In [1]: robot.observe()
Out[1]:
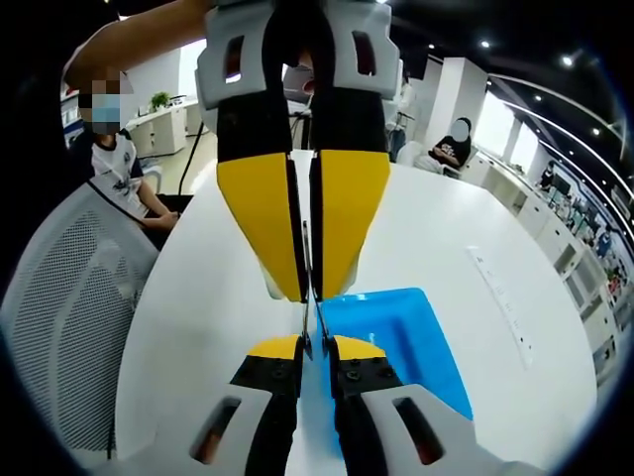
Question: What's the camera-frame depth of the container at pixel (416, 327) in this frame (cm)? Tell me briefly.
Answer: Looks like 20.7 centimetres.

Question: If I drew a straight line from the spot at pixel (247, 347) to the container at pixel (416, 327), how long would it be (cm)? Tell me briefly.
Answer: Around 18.7 centimetres.

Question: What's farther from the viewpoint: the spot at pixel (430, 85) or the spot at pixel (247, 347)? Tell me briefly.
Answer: The spot at pixel (430, 85), I'd say.

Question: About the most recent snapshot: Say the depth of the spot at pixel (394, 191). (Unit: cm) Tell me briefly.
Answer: Roughly 50.7 centimetres.

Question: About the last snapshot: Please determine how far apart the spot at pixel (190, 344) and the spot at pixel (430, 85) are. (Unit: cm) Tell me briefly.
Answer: Approximately 471.3 centimetres.

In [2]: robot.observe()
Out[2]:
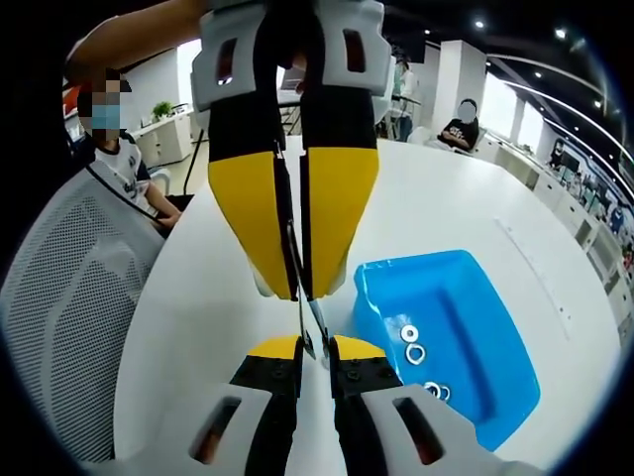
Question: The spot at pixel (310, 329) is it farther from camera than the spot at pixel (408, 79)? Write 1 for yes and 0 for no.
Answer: 0

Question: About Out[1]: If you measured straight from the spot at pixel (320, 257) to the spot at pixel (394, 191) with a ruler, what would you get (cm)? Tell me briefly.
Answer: They're about 50.3 centimetres apart.

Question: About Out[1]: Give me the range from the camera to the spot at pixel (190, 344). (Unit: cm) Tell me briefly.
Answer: Estimated at 17.3 centimetres.

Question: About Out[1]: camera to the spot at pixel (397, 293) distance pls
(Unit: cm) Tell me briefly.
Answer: That's 20.3 centimetres.

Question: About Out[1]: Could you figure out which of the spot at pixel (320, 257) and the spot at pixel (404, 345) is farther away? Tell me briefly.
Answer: The spot at pixel (404, 345), by depth.

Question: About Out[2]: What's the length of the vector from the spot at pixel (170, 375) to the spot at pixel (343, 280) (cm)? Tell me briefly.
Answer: Estimated: 17.1 centimetres.

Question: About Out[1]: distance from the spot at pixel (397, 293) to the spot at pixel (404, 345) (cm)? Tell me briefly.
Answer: That's roughly 6.9 centimetres.

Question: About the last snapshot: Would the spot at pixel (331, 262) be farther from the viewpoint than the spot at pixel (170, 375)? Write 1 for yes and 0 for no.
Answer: 0

